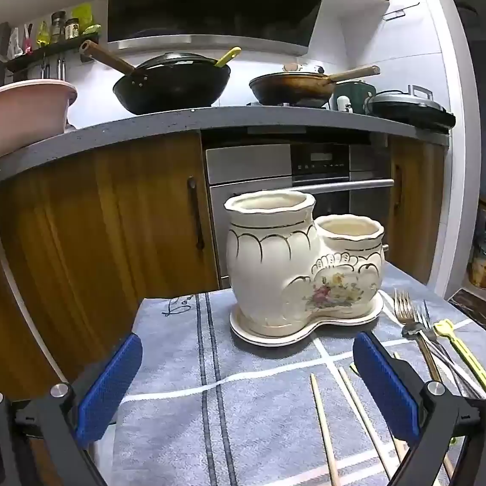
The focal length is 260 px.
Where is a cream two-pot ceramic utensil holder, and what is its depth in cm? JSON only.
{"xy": [294, 268], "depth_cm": 22.4}
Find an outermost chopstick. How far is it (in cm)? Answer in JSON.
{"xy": [327, 445], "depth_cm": 16.0}
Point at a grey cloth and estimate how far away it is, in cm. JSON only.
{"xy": [192, 437], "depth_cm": 17.8}
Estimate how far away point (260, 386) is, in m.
0.229
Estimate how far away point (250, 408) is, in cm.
20.5
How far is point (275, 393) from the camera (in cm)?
21.9
